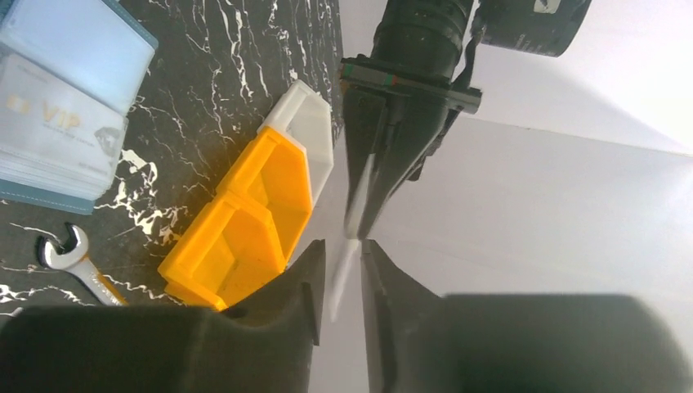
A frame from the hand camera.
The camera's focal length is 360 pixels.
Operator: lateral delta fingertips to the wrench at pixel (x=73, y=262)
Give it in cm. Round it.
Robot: left by 21 cm
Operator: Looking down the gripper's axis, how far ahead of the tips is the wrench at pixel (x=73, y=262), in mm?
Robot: 61 mm
